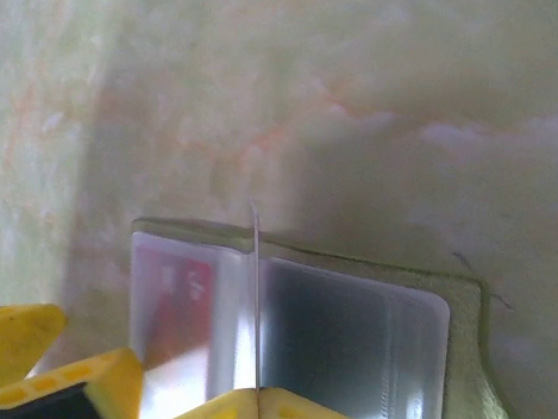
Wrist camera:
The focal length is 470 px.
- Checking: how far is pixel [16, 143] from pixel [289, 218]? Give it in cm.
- The distance is about 24.6cm.
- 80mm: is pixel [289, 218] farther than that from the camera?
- Yes.
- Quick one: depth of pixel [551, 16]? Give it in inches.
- Estimated at 4.1in.
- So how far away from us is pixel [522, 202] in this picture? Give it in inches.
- It's about 4.3in away.
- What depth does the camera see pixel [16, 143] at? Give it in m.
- Looks like 0.309m.
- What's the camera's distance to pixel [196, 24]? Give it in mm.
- Maybe 183mm.
